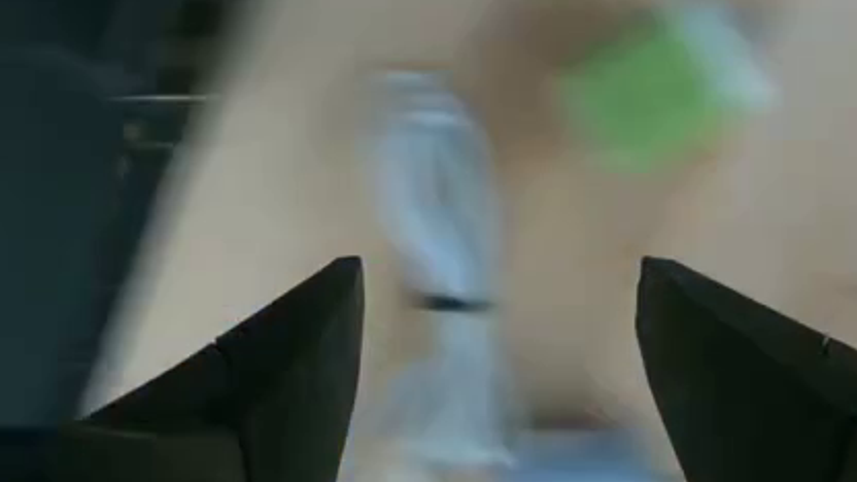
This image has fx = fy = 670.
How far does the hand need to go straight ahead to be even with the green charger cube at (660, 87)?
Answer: ~0.077 m
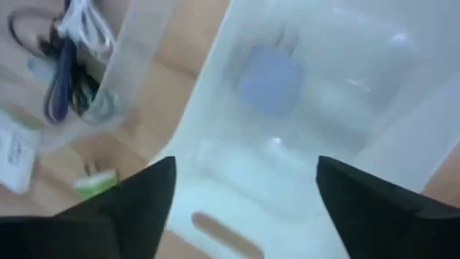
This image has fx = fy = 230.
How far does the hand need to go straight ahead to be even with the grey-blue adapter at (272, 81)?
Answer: ~0.114 m
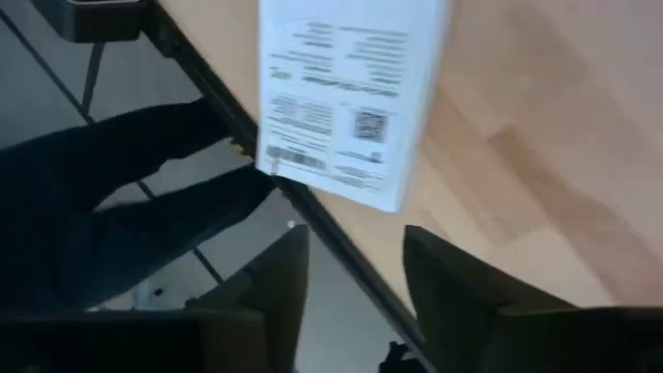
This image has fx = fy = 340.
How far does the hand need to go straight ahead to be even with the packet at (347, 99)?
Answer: ~0.063 m
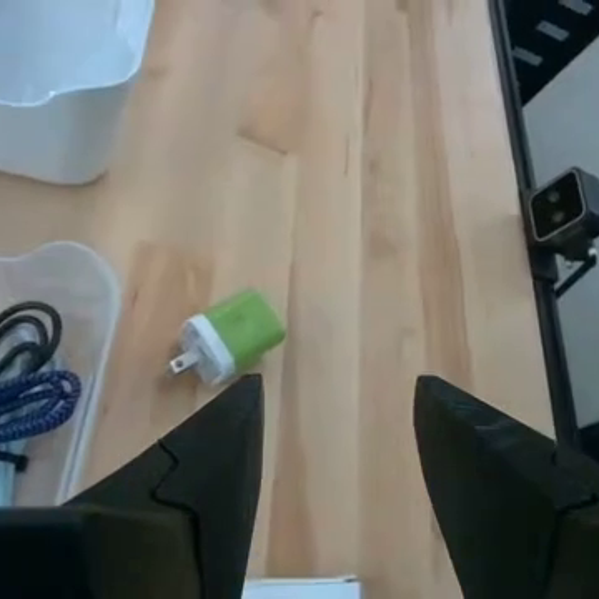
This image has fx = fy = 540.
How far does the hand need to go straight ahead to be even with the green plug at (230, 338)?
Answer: ~0.127 m
